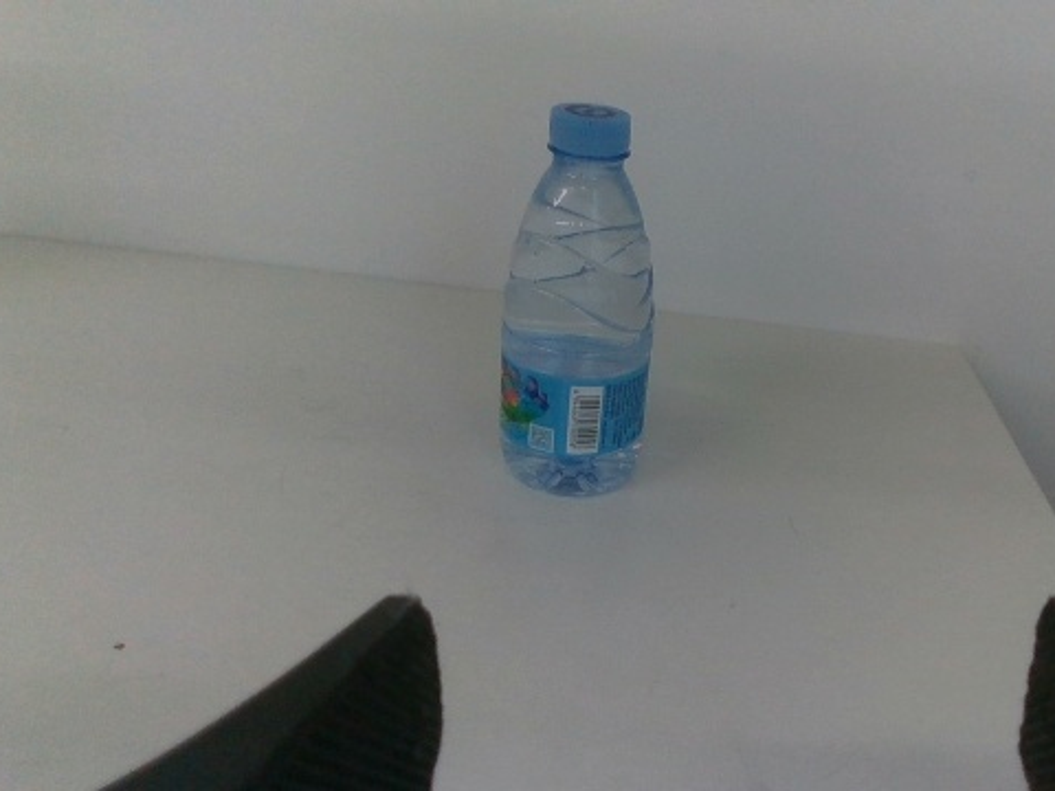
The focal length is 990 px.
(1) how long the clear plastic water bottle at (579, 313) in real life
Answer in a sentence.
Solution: The longest side of the clear plastic water bottle at (579, 313) is approximately 0.171 m.
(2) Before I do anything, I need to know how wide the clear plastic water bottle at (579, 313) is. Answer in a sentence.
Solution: The width of the clear plastic water bottle at (579, 313) is 0.064 m.
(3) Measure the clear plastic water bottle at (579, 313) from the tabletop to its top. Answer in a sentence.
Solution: In this pose, the height of the clear plastic water bottle at (579, 313) is 0.164 m.
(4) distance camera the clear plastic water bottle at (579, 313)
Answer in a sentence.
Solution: Relative to the camera, the clear plastic water bottle at (579, 313) sits at a depth of 0.418 m.
